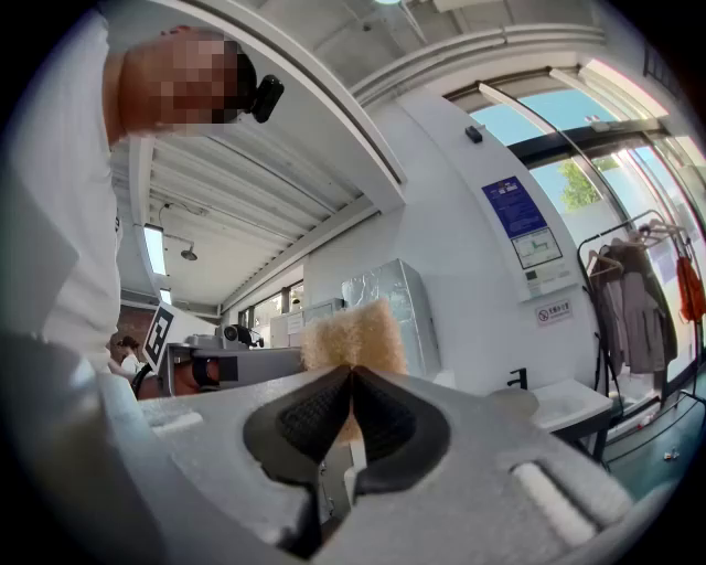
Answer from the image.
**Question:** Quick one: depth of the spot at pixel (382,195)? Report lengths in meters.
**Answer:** 1.318 meters.

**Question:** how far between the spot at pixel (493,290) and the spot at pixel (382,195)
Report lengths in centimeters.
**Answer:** 111.7 centimeters.

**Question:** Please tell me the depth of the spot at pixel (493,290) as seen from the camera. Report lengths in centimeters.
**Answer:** 89.4 centimeters.

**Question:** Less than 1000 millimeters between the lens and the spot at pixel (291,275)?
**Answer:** No.

